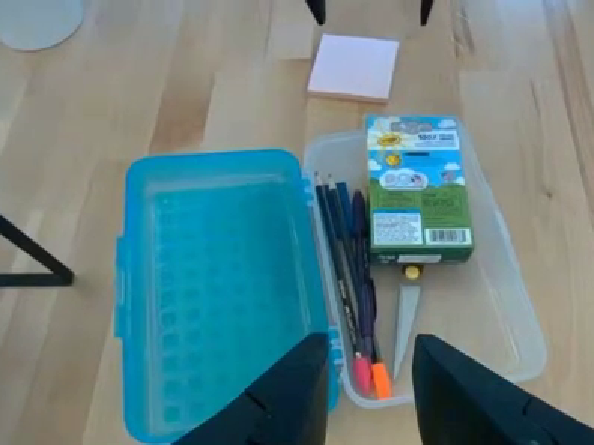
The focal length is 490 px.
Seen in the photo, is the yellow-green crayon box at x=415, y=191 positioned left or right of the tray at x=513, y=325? Left.
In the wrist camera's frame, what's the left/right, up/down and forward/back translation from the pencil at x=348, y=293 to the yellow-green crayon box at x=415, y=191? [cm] Right by 5.0 centimeters, up by 7.5 centimeters, back by 0.1 centimeters.
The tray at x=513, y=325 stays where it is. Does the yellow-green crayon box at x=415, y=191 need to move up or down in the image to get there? Down.
